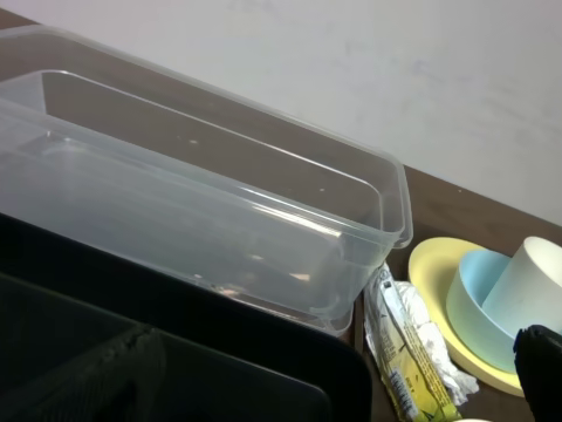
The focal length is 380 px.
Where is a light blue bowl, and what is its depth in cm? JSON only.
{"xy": [482, 335], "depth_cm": 30.9}
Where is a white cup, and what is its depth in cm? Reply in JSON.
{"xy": [548, 291], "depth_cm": 29.9}
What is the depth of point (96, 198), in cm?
25.0
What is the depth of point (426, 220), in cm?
50.0
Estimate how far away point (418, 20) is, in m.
0.510
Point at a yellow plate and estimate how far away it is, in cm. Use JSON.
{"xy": [438, 253], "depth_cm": 42.4}
